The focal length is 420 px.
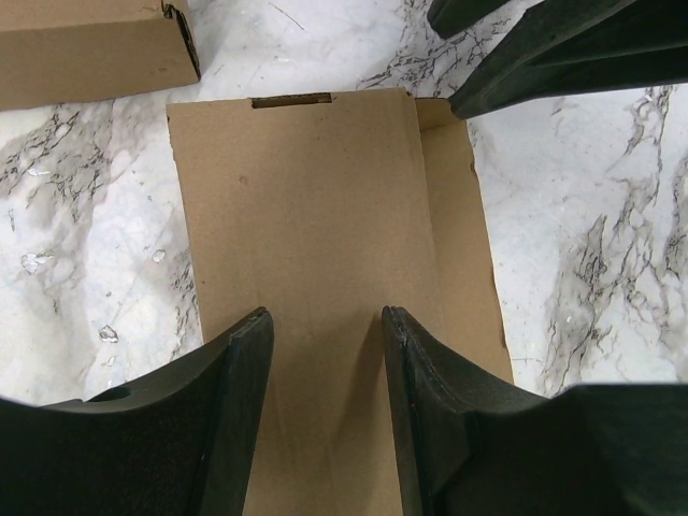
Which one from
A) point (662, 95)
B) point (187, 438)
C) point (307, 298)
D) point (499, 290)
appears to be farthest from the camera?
point (662, 95)

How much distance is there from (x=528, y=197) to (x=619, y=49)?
11.4 cm

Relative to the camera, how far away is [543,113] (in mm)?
234

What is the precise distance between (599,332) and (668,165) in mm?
110

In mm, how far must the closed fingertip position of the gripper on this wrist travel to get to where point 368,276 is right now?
21

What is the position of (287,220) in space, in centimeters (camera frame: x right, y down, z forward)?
(-2.2, -1.5, 15.2)

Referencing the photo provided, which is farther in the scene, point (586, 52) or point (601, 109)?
point (601, 109)

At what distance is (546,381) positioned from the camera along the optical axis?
225mm

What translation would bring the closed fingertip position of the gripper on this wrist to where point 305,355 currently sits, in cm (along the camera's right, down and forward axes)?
(-0.8, 1.4, 0.1)

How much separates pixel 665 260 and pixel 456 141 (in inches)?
5.73

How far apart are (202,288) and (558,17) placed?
0.134m

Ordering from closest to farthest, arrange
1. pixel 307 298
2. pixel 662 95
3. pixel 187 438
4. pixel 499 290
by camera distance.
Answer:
pixel 187 438, pixel 307 298, pixel 499 290, pixel 662 95

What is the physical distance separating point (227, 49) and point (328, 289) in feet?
0.448

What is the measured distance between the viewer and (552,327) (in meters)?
0.227

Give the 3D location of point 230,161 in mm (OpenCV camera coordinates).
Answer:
(-42, -36, 150)

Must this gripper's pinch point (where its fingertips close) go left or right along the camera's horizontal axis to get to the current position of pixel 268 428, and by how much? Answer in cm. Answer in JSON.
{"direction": "left", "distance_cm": 2.0}

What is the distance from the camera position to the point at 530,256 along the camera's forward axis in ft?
0.746

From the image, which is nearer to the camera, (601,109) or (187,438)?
(187,438)

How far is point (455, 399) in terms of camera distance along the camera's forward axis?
0.227ft

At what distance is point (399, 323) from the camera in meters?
0.124

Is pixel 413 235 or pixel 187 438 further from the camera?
pixel 413 235

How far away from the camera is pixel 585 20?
10.6 centimetres

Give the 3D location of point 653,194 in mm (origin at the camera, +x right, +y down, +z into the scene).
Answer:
(178, -41, 243)

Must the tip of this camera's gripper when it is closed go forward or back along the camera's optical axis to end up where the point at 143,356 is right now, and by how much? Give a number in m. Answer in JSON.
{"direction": "forward", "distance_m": 0.042}

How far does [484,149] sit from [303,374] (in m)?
0.155

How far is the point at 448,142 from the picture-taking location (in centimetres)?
21.4

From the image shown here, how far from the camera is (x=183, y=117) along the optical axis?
14.8 centimetres
